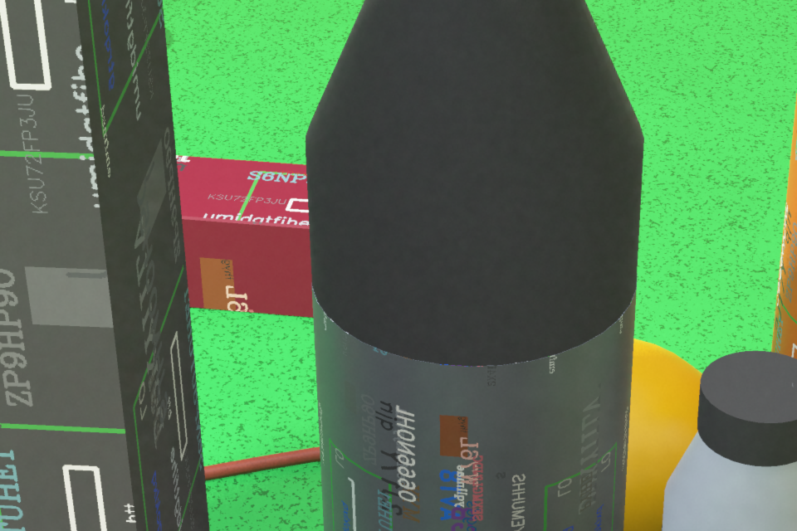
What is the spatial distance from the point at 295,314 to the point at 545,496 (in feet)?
0.898

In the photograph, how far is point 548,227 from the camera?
42.2 centimetres

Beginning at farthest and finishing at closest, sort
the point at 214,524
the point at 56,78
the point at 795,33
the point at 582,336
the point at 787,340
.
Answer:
the point at 795,33 > the point at 214,524 > the point at 787,340 > the point at 582,336 > the point at 56,78

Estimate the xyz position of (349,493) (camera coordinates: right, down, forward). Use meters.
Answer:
(-0.012, 0.054, 0.475)

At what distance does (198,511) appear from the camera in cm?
43.1

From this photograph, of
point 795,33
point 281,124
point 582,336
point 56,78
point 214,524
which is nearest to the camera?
point 56,78

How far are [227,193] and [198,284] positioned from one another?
35 millimetres

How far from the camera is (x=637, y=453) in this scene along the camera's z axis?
550 mm

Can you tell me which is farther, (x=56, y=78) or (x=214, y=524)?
(x=214, y=524)

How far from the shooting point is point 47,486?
0.368 metres

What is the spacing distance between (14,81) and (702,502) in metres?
0.234

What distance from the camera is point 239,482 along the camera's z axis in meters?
0.645

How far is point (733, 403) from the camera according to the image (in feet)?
1.577

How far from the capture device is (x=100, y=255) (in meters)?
0.339

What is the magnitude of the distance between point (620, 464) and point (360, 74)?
120mm

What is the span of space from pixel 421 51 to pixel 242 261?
30.8cm

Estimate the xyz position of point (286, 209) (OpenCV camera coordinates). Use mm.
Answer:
(-40, -20, 712)

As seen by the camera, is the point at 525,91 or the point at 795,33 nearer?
the point at 525,91

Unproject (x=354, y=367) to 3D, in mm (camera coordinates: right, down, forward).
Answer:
(-10, 23, 452)

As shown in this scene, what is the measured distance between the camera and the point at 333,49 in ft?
2.977

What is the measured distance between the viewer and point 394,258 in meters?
0.428

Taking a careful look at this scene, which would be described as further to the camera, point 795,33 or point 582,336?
point 795,33

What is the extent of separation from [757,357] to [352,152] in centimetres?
12.9
